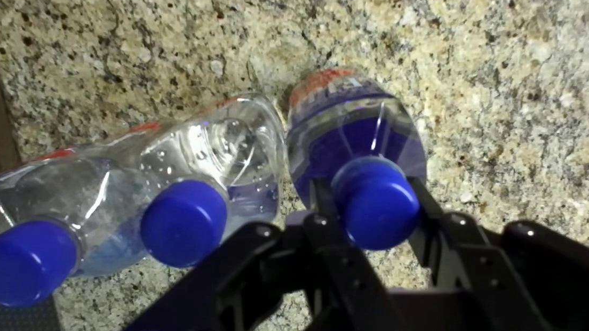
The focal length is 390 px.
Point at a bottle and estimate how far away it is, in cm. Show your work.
Pixel: (353, 143)
Edge pixels: (288, 159), (426, 159)
Span in the image = 426 - 288 = 138 px
Real span: about 6.8 cm
Distance from the camera = focal length * real span / span in the image = 390 * 6.8 / 138 = 19.2 cm
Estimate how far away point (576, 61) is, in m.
0.297
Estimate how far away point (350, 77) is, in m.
0.233
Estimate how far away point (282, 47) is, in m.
0.297
